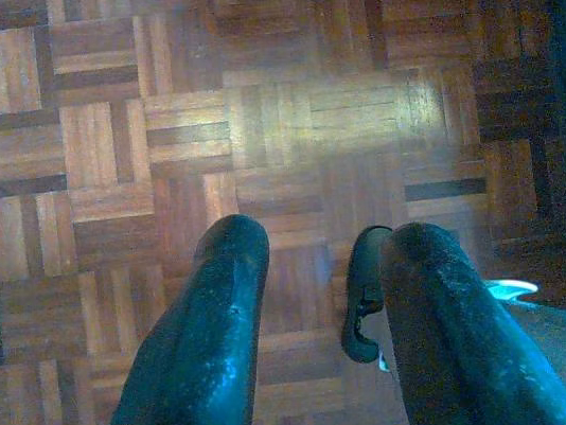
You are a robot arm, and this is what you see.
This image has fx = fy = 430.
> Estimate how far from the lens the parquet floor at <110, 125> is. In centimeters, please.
approximately 64.2 cm
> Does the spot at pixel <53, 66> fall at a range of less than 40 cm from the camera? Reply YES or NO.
NO
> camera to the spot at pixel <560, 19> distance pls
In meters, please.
approximately 0.609 m
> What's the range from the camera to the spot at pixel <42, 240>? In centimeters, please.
approximately 64.5 cm
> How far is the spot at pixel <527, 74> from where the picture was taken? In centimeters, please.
approximately 62.2 cm
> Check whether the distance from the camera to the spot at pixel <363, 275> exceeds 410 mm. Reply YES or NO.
YES
